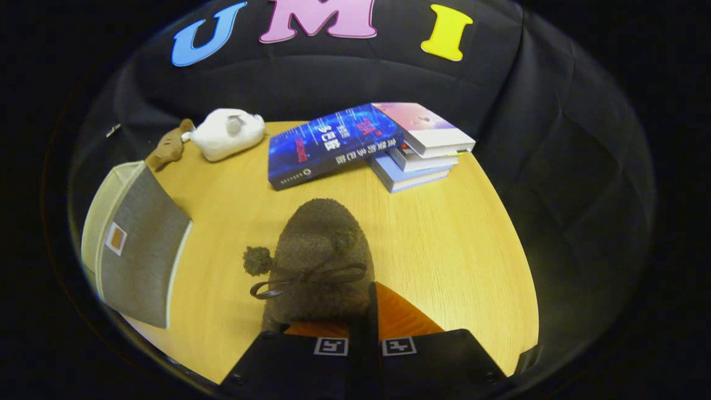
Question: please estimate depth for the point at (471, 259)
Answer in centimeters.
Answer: 27.9cm

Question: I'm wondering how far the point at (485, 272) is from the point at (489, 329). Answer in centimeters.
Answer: 11.3cm

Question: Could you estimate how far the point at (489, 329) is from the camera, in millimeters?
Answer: 189mm

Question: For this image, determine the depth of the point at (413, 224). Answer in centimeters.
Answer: 32.6cm

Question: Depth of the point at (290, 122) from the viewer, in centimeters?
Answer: 56.8cm

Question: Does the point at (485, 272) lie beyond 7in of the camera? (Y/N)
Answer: Y

